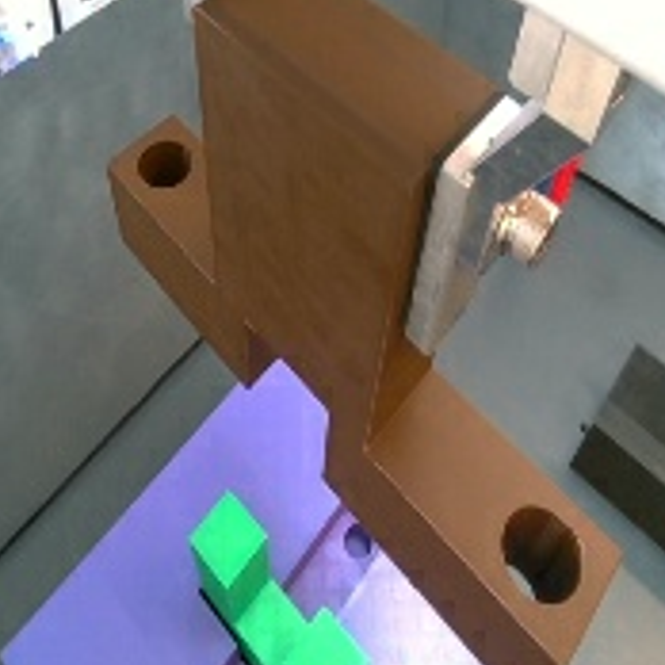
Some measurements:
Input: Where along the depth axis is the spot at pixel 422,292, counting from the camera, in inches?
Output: roughly 5.3 in
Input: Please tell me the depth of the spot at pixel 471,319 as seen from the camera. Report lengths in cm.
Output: roughly 53.2 cm
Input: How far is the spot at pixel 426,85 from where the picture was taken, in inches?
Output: roughly 5.1 in
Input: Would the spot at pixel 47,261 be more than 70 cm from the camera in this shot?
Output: no
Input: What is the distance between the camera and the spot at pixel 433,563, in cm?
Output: roughly 17.3 cm
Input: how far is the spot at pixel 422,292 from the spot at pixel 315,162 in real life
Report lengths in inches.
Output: roughly 1.3 in
